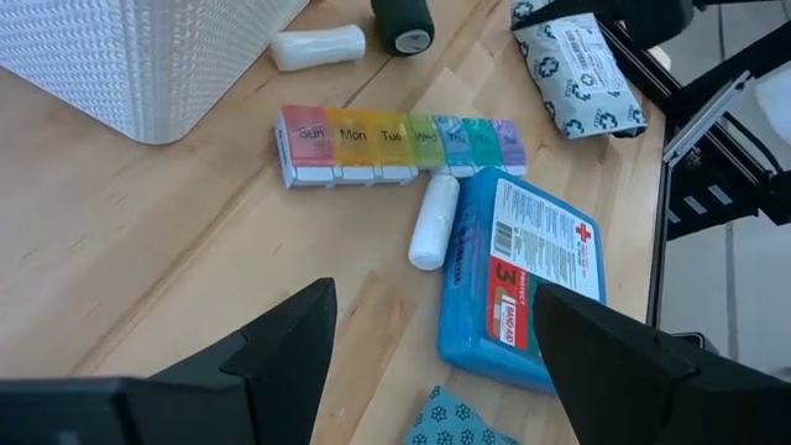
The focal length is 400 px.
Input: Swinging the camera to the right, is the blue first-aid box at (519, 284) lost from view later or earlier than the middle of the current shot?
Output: later
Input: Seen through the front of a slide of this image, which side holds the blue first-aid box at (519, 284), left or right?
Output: right
